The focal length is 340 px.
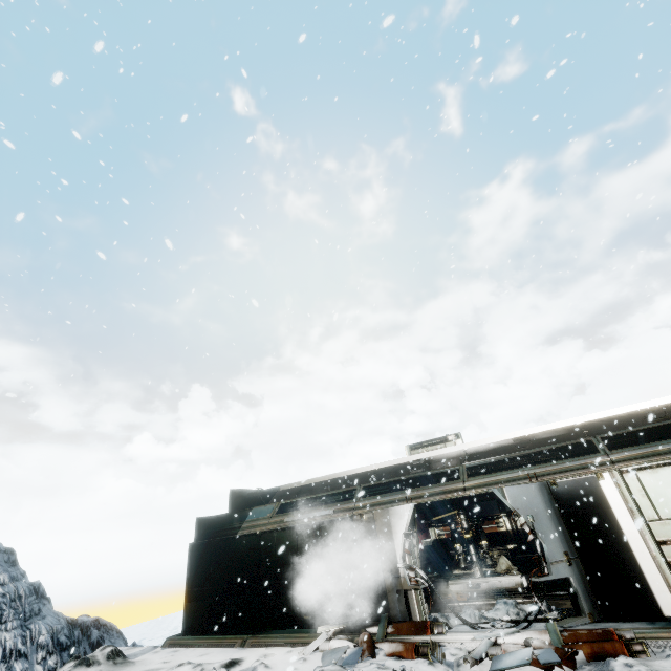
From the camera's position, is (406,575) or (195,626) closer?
(406,575)

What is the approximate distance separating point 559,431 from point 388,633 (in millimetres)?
7727

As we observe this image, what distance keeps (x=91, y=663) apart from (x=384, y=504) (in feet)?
30.4

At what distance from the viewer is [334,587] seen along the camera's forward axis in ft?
32.4

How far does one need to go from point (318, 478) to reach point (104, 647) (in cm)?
838

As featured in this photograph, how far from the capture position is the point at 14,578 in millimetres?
11688

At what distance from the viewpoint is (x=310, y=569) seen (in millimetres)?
10414

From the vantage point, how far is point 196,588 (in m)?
12.2

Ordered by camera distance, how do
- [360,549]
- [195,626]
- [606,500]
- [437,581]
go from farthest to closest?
[437,581] → [195,626] → [360,549] → [606,500]

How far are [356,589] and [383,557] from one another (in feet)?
4.20

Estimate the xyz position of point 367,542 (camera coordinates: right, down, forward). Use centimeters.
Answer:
(96, 623, 1010)

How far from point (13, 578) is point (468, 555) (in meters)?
17.1

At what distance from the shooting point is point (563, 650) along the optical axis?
593 centimetres

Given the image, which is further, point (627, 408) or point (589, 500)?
point (627, 408)

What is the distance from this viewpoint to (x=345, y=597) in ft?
31.6

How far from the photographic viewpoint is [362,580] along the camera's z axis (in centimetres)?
980

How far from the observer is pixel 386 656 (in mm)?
7414

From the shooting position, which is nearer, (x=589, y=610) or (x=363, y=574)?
(x=589, y=610)

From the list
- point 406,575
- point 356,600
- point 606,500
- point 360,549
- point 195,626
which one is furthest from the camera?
point 195,626

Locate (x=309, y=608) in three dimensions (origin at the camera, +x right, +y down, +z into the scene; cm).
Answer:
(-77, 813, 999)

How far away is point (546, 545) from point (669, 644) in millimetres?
2128

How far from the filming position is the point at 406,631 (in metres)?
8.07

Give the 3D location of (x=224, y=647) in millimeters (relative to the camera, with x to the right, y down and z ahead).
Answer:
(-3310, 9333, 10039)
